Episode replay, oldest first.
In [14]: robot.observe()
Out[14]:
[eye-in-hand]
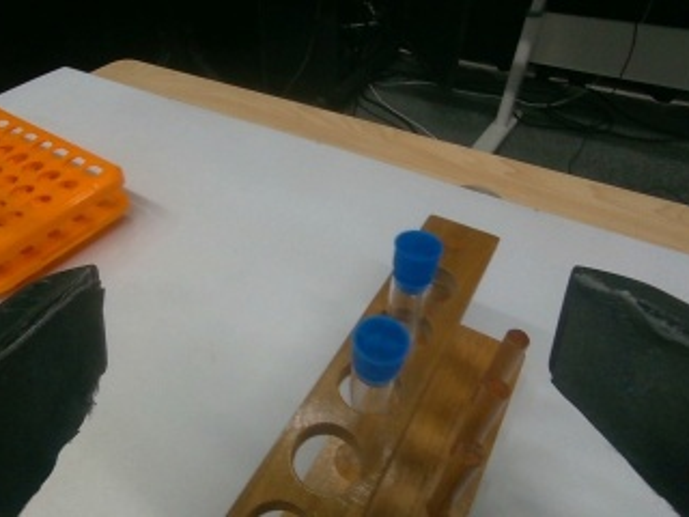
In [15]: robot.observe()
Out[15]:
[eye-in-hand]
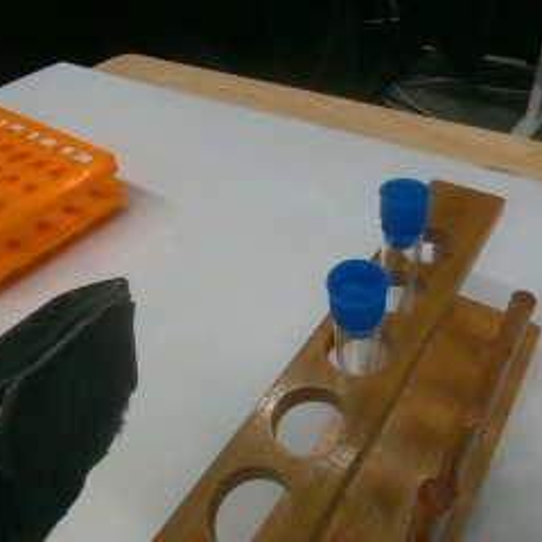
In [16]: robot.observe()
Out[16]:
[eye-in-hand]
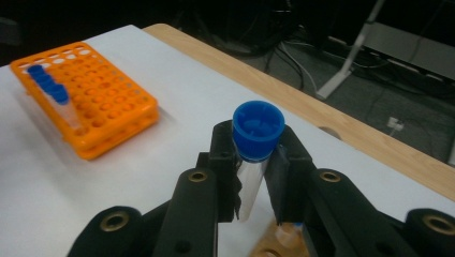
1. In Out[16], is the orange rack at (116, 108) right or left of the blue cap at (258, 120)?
Left.
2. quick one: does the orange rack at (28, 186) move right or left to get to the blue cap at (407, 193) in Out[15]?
Right.
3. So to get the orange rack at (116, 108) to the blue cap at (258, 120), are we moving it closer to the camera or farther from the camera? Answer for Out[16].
Closer.
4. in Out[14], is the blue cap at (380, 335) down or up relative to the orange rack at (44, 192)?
Down.
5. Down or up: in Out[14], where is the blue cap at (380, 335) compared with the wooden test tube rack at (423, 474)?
Up.
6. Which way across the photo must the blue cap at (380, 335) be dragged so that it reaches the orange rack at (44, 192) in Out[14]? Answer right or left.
Left.
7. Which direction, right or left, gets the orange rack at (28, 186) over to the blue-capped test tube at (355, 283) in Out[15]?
Right.
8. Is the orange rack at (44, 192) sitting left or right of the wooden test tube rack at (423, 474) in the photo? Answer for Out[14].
Left.
